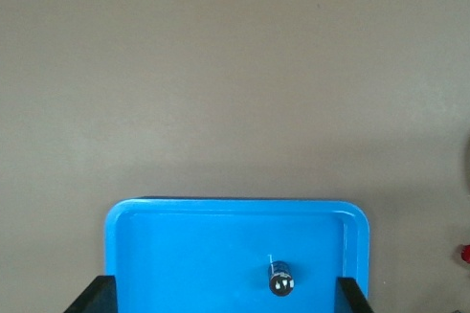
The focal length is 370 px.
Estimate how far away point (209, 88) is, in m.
0.491
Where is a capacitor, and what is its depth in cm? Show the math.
Position in the image: (279, 282)
Endpoints: (281, 261), (281, 296)
Span in the image = 296 − 261 = 35 px
Real span ≈ 4.6 cm
Distance from the camera = focal length × real span ÷ span in the image = 370 × 4.6 ÷ 35 = 48.6 cm
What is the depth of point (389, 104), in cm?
48.8
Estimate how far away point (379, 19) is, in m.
0.485
